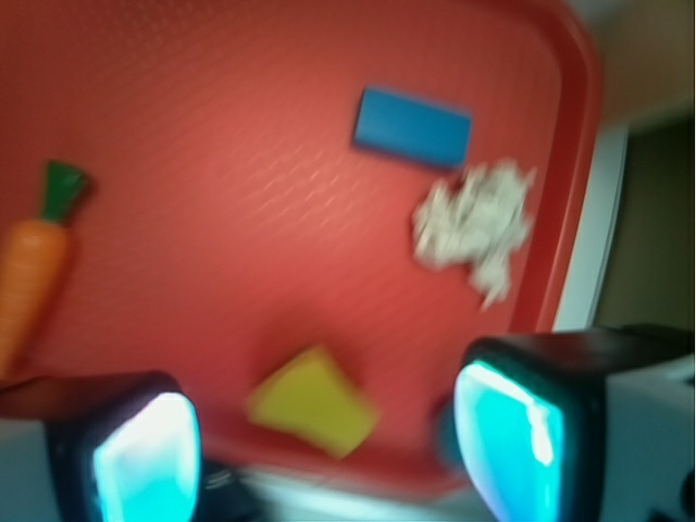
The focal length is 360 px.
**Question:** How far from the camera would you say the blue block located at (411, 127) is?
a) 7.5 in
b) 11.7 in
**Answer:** a)

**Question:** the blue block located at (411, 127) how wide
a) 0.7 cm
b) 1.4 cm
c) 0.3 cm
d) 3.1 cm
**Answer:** d)

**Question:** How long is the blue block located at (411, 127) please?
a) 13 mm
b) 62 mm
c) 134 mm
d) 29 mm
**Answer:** b)

